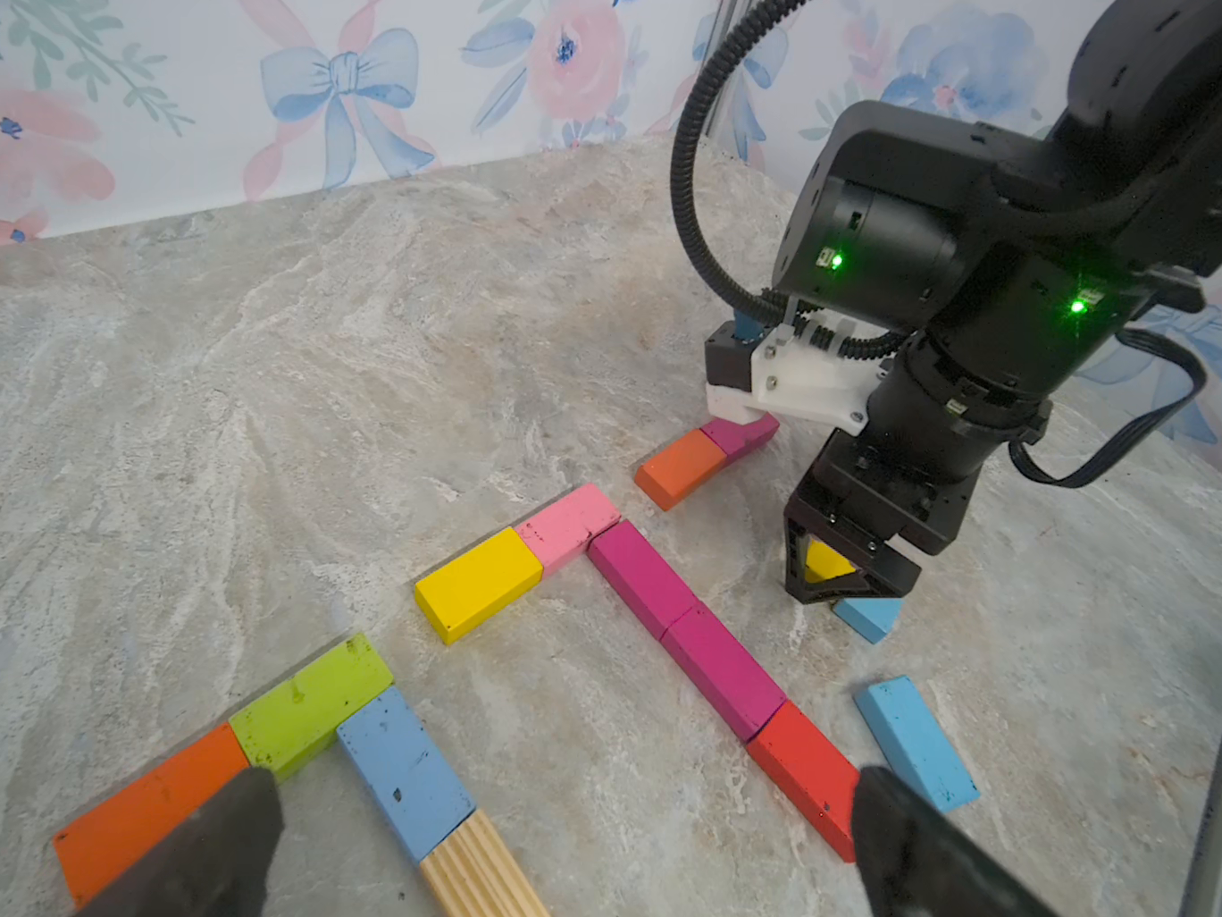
The width of the yellow block @ x=475, y=586 is 3.3 centimetres.
In this photo, of the red block @ x=808, y=769 and the small orange block @ x=112, y=836, the one closer to the camera is the small orange block.
In the real world, the longest dimension of the yellow block @ x=475, y=586 is about 6.1 centimetres.
